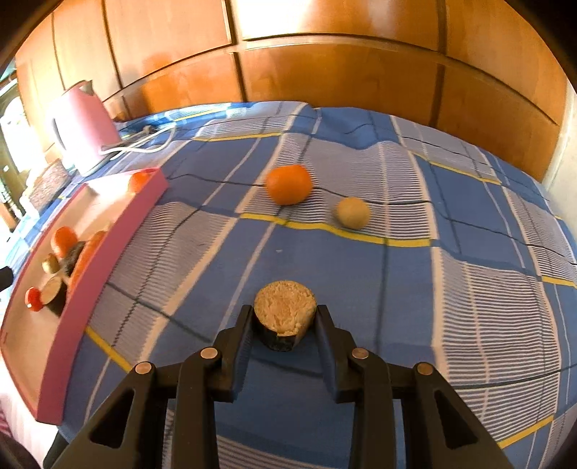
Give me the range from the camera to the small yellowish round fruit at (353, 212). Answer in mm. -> 165 mm
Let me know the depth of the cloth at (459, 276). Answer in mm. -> 132 mm
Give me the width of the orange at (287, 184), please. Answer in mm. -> 40 mm
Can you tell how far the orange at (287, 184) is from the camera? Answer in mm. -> 181 mm
